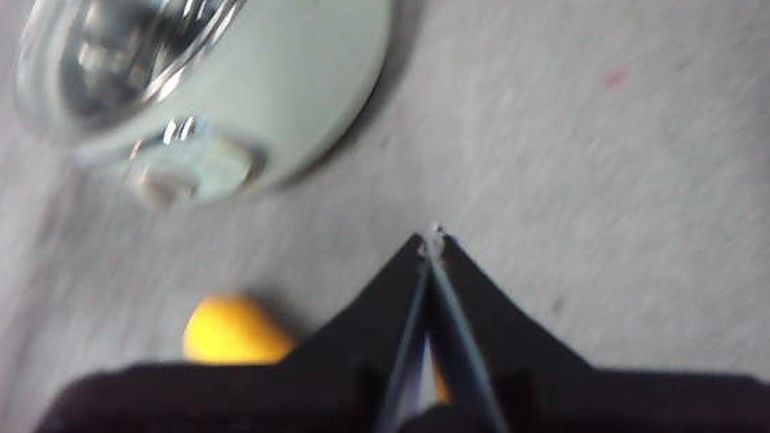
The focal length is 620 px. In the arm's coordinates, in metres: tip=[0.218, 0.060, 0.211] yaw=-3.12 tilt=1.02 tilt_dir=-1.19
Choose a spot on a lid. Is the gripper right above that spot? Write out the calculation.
Lid: at (94, 39)
Where the gripper would land: (657, 389)
Error right in the image ≈ -0.311 m
Error up in the image ≈ 0.230 m
Image right, in the arm's axes = (cos(yaw), sin(yaw)) = (cos(-3.12), sin(-3.12)) = (-1.000, -0.022)
Image up, in the arm's axes = (-sin(yaw), cos(yaw)) = (0.022, -1.000)
Move = error right × image right + error up × image up = -0.311 × (-1.000, -0.022) + 0.230 × (0.022, -1.000) = (0.316, -0.223) m
Goal = tip + move = (0.218, 0.060) + (0.316, -0.223) = (0.534, -0.163) m
Length of the move = √(0.316² + (-0.223)²) = 0.387 m
Lined up (within 0.02 m)? 0.387 ≥ 0.02, so no
